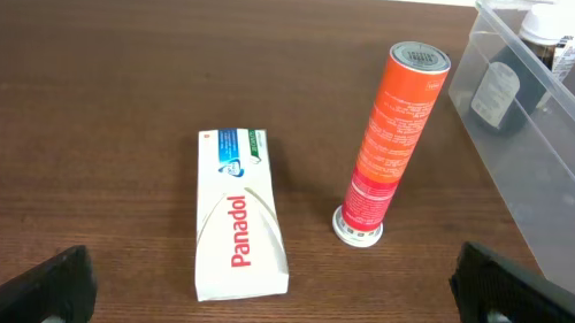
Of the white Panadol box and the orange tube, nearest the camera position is the orange tube.
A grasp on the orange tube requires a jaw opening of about 27 mm.
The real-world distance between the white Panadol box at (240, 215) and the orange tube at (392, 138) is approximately 100 mm.
